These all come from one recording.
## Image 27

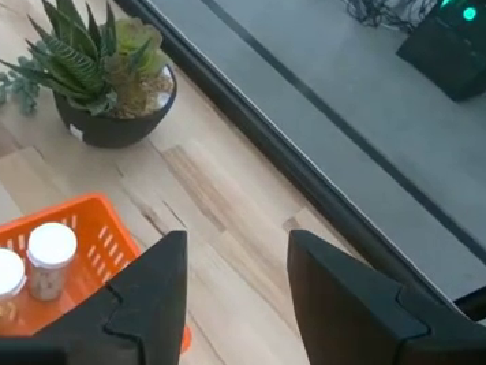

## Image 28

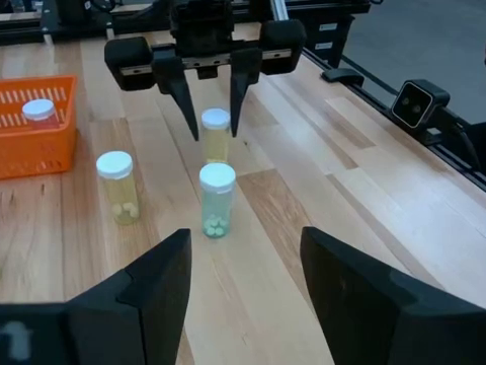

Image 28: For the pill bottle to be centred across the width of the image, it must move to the right.
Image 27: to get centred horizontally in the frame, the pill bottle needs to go right.
